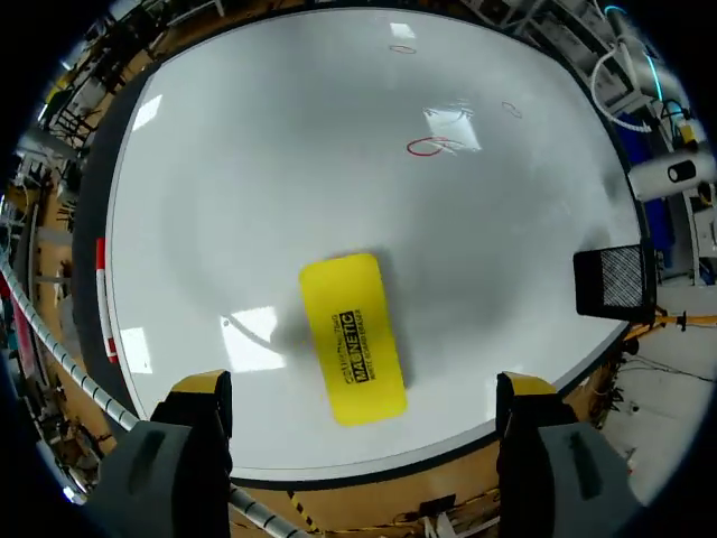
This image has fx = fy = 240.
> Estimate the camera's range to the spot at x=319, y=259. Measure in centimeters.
Around 16.4 cm
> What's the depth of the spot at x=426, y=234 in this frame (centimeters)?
Around 17.3 cm
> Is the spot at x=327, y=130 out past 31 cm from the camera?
No
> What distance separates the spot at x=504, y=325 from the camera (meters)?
Around 0.175 m
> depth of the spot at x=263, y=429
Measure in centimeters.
Around 15.2 cm
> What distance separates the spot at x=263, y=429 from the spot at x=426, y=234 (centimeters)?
Around 20.6 cm
